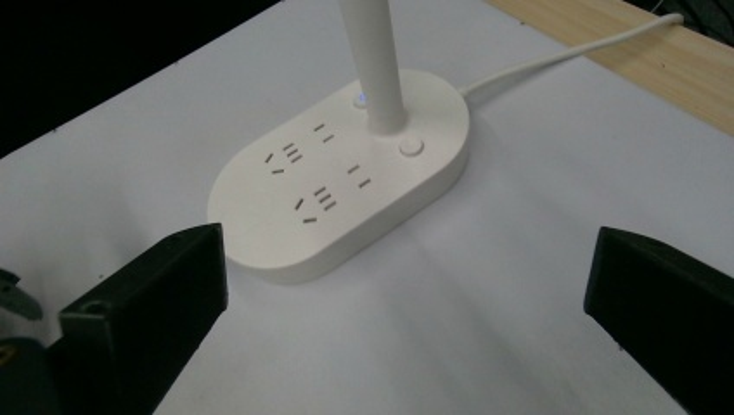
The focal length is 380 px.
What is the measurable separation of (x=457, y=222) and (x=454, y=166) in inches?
1.36

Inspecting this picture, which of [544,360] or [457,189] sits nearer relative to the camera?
[544,360]

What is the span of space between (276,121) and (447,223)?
6.52 inches

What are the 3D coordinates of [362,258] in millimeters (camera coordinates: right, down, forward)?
(-2, 32, 235)

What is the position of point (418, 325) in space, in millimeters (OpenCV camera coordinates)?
(29, 66, 209)

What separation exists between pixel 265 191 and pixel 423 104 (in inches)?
4.59

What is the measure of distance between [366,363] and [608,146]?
20.2 centimetres

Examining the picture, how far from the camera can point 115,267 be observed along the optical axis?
0.268m

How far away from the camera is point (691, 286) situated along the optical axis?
0.219 feet

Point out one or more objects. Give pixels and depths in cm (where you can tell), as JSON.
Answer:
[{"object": "power cord", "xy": [563, 56]}, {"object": "post", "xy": [374, 59], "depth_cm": 18.9}, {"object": "round button", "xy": [411, 146], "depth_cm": 23.1}]

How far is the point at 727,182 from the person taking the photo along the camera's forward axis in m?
0.214

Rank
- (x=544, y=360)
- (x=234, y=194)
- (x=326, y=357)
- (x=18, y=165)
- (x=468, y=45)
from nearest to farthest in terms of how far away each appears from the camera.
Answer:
(x=544, y=360)
(x=326, y=357)
(x=234, y=194)
(x=468, y=45)
(x=18, y=165)

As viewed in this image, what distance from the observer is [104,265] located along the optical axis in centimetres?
27.1

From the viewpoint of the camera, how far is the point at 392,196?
0.219m

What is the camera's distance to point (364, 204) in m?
0.219

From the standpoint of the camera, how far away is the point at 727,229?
0.201 metres

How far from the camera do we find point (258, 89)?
1.093 ft

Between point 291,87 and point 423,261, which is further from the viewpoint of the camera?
point 291,87
